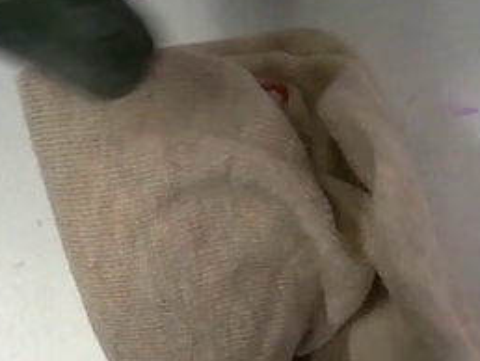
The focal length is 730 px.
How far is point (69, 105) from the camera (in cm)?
10.1
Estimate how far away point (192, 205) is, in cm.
10.2
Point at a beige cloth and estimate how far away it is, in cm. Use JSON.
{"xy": [244, 220], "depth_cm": 10.4}
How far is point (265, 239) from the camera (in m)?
0.105
